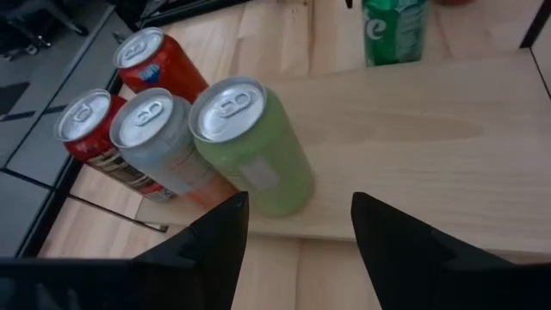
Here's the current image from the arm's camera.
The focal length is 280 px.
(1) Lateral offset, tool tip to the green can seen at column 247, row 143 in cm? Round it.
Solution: I'd say 3 centimetres to the left.
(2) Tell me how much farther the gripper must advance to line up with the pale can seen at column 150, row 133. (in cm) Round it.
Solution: 8 centimetres or so.
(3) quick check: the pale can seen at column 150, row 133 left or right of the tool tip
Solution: My answer: left.
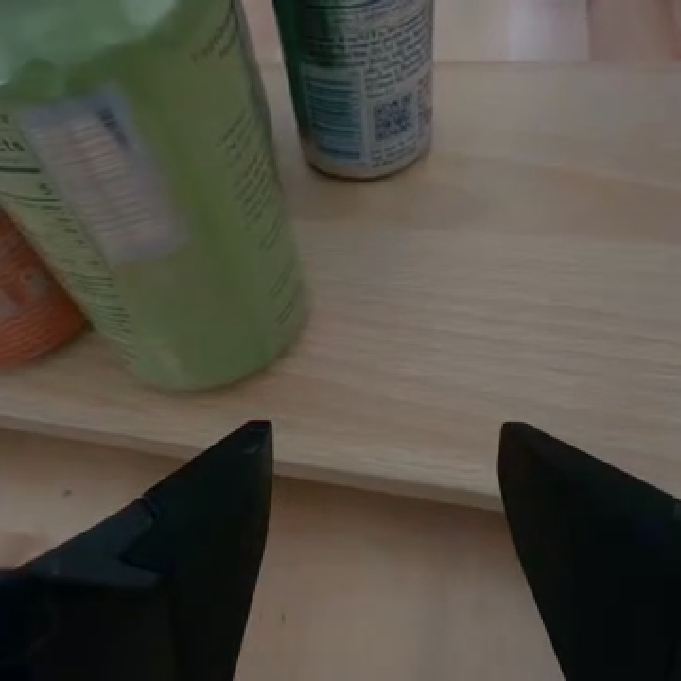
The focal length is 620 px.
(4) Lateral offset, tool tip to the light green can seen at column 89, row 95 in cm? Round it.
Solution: I'd say 5 centimetres to the left.
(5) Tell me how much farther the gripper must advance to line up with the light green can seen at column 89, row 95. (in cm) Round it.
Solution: 2 centimetres or so.
